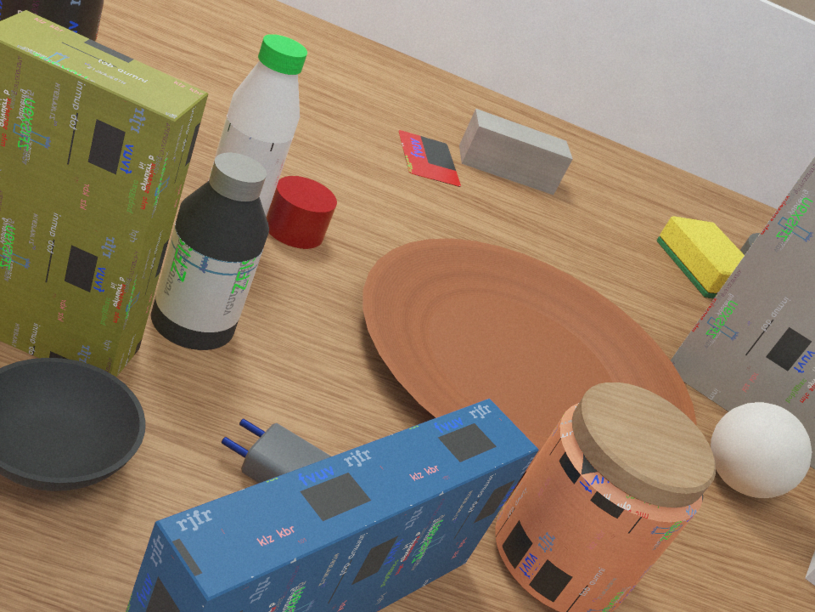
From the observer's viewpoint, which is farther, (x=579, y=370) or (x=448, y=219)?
(x=448, y=219)

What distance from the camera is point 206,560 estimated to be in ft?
1.104

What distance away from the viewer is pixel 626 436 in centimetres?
46.8

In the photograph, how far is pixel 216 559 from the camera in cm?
33.8

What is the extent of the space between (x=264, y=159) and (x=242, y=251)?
0.393 ft

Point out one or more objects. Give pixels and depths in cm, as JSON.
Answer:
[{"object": "jar", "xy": [604, 498], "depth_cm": 45.7}, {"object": "sponge", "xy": [700, 252], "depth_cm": 89.4}]

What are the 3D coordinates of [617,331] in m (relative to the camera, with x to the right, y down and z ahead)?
(0.171, 0.021, 0.746)

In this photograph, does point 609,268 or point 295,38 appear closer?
point 609,268

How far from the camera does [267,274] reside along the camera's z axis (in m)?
0.654

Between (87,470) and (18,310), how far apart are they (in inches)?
3.99

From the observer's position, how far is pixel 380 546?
403mm

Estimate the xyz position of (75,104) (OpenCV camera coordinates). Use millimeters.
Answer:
(-154, -93, 425)

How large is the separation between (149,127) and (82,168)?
45 millimetres

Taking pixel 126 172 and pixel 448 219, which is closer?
pixel 126 172

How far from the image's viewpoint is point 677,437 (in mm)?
485

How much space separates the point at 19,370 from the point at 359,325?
243 mm

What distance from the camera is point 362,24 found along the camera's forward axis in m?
1.093

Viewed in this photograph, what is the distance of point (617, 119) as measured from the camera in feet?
3.688
